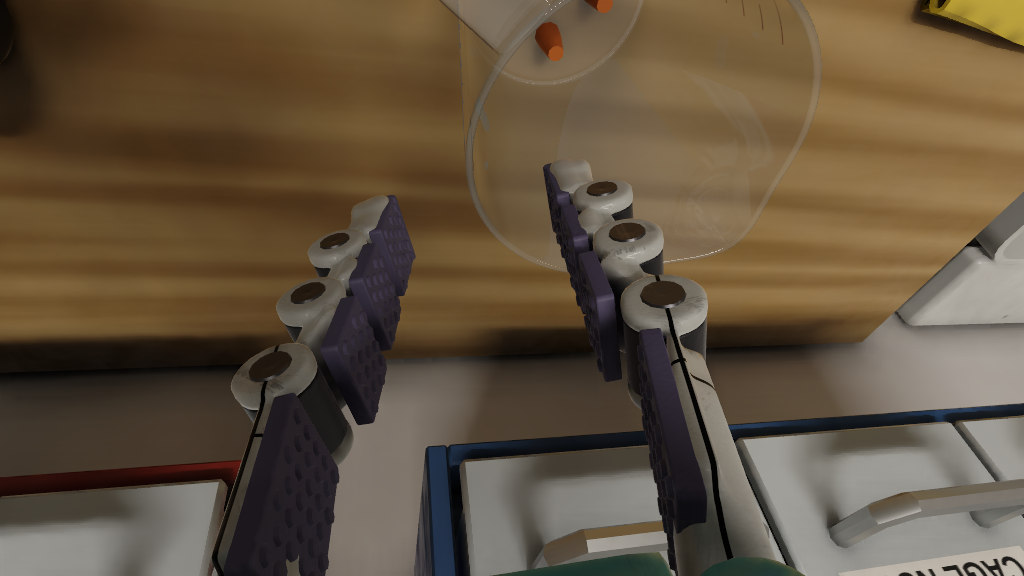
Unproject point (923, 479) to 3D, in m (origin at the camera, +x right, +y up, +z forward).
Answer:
(0.203, -0.094, 0.261)

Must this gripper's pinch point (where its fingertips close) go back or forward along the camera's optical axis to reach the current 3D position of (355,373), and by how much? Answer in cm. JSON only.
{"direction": "back", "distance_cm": 4.2}

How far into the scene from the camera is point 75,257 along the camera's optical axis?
35.2cm

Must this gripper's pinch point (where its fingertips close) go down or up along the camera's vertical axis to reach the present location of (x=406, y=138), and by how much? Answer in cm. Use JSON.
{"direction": "up", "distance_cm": 7.8}

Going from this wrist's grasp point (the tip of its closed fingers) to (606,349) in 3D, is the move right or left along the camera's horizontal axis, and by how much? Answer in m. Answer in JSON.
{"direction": "right", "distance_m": 0.029}

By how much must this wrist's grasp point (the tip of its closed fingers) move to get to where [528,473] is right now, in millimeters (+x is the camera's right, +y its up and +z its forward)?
(17, -94, 81)

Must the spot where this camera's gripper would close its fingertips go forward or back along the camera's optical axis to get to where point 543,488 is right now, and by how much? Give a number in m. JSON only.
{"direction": "forward", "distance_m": 0.078}

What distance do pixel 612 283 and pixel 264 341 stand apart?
0.411 meters

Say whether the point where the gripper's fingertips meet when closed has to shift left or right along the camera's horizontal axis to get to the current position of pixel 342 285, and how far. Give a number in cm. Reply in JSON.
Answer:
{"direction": "left", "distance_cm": 2.8}

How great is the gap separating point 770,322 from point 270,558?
0.564 m

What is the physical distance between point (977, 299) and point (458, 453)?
0.686 m

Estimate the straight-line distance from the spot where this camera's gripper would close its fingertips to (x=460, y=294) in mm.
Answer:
293

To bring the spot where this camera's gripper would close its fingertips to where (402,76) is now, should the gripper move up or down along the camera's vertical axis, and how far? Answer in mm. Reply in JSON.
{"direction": "up", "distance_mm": 105}

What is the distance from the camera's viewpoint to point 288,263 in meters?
0.385

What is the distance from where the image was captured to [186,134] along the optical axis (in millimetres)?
301

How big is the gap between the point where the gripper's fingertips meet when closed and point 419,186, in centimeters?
21.7

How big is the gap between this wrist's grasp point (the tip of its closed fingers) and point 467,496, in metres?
0.122

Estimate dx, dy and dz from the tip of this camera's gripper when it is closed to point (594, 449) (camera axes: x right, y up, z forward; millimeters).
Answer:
(48, -88, 96)

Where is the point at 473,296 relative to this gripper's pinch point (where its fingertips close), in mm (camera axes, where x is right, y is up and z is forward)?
(-22, -20, 295)

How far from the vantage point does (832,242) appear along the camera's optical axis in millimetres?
465
